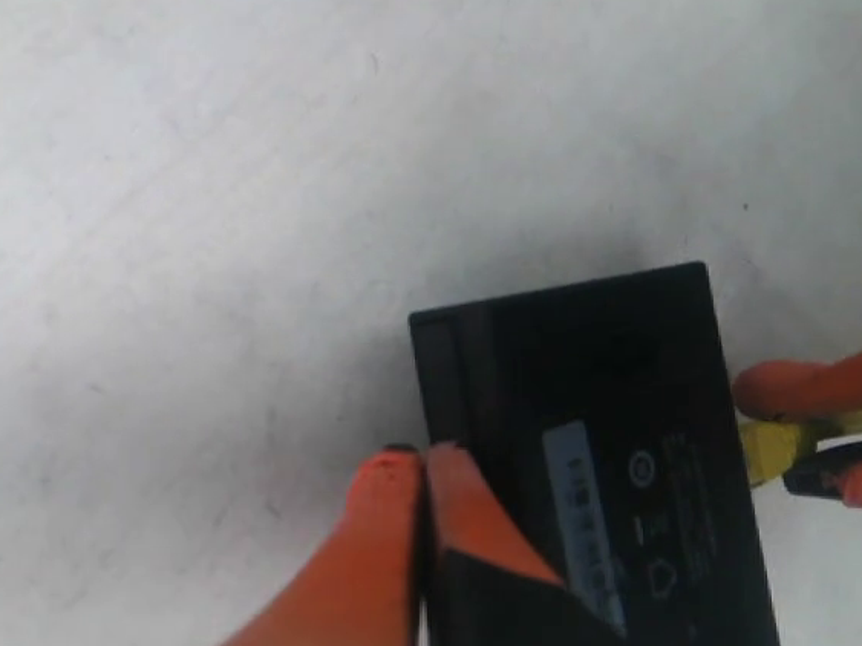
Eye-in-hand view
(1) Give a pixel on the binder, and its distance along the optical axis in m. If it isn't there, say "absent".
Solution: absent
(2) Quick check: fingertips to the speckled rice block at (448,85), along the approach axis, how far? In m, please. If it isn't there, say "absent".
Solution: absent
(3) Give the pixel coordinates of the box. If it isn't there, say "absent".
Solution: (604,426)
